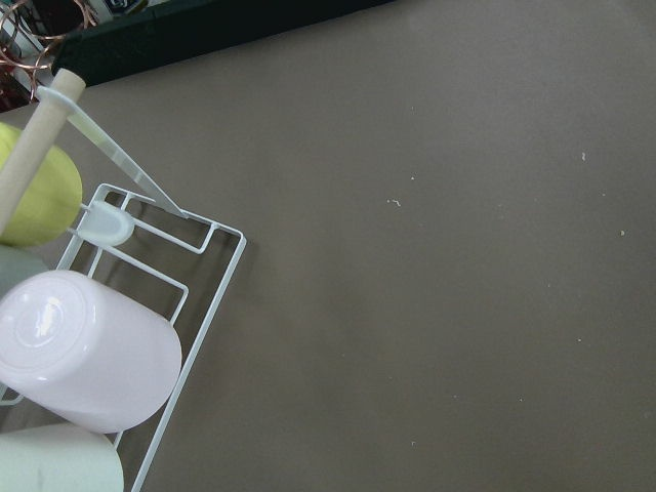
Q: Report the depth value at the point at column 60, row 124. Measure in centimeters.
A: ~23.6 centimetres
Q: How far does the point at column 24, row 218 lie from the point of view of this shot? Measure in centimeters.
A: ~27.3 centimetres
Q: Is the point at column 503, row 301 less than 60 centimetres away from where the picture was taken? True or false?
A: True
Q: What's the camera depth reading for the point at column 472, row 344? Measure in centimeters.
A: ~36.4 centimetres
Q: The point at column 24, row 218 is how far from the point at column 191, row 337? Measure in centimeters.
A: ~14.6 centimetres
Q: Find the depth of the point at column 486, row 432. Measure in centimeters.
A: ~34.7 centimetres
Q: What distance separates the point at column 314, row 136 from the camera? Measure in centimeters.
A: ~41.6 centimetres
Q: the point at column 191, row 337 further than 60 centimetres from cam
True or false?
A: False
